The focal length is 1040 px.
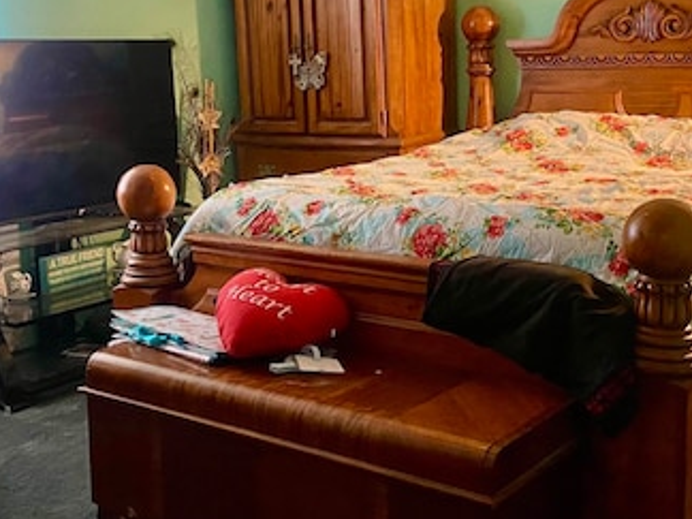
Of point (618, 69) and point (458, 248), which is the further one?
point (618, 69)

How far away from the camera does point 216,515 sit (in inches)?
95.4

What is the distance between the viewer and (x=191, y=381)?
2.38 metres

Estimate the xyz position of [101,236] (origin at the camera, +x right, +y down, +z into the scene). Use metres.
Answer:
(-1.02, -0.10, 4.30)

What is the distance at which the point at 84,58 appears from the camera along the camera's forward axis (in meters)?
4.11

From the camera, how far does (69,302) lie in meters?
4.04

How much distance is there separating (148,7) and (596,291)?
3126mm

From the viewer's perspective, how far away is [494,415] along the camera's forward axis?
2.11m

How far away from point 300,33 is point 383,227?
2463 millimetres

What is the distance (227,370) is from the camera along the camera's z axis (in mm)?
2412

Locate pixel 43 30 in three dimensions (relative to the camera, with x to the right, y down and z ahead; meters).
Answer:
(-1.27, -0.96, 4.25)

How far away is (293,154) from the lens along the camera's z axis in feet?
16.4

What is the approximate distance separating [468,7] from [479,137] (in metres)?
0.92

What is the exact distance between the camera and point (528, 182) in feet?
10.8

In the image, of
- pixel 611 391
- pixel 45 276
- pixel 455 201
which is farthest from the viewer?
pixel 45 276

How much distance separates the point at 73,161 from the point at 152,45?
0.65 metres

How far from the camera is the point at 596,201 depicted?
2836 millimetres

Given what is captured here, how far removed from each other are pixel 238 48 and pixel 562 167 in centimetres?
204

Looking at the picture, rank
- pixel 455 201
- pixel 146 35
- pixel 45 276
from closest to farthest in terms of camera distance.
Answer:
1. pixel 455 201
2. pixel 45 276
3. pixel 146 35

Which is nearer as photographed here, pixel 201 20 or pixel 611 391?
pixel 611 391

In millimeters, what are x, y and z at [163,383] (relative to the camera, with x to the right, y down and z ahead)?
(-428, 289, 2430)

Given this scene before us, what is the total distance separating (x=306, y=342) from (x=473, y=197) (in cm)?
63
